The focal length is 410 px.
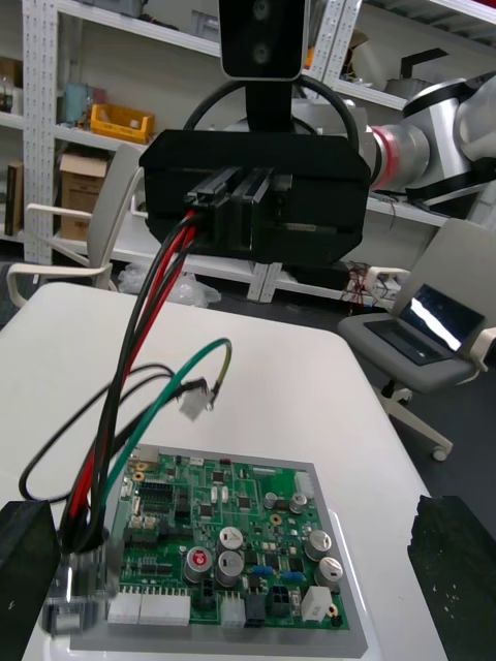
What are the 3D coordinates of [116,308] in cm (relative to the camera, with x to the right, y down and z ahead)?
(-28.3, -4.6, 89.6)

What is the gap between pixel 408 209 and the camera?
2708 mm

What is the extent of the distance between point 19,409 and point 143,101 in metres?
2.66

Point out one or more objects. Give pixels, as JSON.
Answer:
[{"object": "wire harness", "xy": [147, 310]}]

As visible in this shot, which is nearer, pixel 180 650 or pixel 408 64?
pixel 180 650

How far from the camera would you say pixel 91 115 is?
2374 millimetres

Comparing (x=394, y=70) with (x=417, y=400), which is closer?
(x=417, y=400)

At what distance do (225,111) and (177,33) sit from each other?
653mm

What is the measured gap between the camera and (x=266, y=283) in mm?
2876

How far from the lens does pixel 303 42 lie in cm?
18.9

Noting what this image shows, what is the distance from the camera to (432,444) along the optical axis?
1.88 m

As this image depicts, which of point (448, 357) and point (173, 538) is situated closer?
point (173, 538)

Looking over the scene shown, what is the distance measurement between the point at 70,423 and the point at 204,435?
191mm

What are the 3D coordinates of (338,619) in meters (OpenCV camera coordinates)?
(0.066, 0.205, 0.282)

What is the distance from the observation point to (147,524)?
0.31 m

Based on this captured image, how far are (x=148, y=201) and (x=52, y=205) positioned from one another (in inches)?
102.28

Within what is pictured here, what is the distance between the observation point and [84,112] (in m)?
2.38

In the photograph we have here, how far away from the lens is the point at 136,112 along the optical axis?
8.399ft
